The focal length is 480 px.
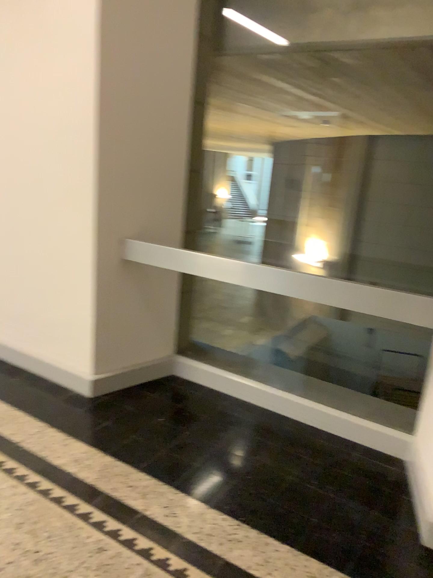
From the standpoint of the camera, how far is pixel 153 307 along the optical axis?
3.08 meters

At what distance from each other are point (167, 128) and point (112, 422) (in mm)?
1715

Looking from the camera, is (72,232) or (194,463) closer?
(194,463)

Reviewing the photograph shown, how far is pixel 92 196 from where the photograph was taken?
2.62m

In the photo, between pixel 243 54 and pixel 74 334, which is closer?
pixel 74 334

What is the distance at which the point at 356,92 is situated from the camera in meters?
4.13

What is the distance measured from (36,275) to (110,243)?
23.5 inches

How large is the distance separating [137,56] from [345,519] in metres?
2.50

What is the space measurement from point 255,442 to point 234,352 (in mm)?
907

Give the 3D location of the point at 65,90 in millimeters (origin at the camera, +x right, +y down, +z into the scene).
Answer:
(-823, -1065, 2592)

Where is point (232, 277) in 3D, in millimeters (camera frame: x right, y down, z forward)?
(75, -49, 2428)

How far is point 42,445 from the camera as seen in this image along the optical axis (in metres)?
2.39

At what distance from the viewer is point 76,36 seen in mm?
2486

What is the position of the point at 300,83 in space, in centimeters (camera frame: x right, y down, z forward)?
(69, -170, 400)

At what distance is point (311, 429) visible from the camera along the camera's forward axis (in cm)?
270

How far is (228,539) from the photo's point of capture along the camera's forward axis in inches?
74.1

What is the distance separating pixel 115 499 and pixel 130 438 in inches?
18.2

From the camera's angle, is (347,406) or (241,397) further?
(241,397)

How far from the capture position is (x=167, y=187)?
9.62ft

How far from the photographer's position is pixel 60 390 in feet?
9.62

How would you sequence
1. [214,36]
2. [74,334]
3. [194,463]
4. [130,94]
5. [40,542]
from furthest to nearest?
[214,36] > [74,334] > [130,94] > [194,463] > [40,542]

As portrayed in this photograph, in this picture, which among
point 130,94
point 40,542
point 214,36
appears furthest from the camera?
point 214,36

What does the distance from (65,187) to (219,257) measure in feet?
3.23
